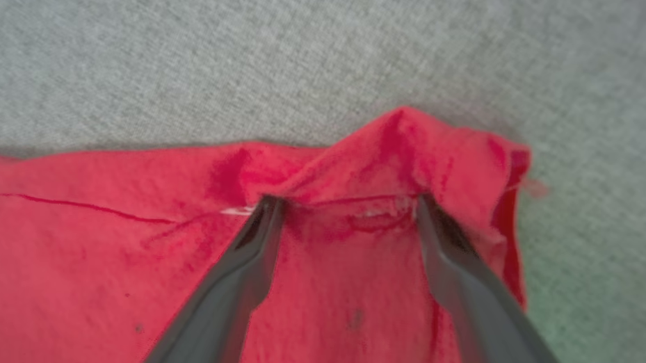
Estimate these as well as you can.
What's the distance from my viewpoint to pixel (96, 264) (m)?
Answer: ~0.114 meters
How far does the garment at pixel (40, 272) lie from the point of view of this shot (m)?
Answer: ~0.118 meters
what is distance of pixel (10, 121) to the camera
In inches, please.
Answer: ~4.4 inches
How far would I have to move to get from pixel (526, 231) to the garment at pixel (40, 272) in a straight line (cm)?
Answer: ~15.5 centimeters
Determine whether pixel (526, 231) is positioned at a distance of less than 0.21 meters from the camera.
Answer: yes
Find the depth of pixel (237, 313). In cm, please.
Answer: ~7.3 centimeters
